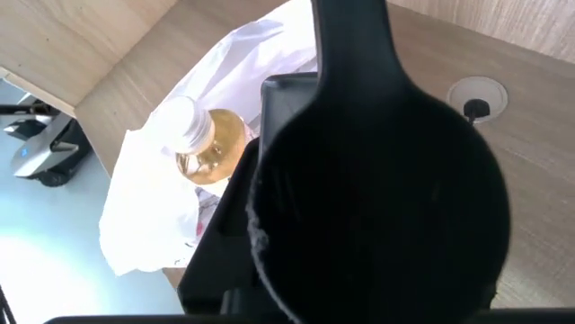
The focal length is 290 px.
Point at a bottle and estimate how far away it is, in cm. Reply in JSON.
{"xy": [208, 135], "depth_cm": 22.6}
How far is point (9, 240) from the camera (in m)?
1.57
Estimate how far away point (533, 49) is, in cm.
30.4
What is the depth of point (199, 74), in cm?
36.7
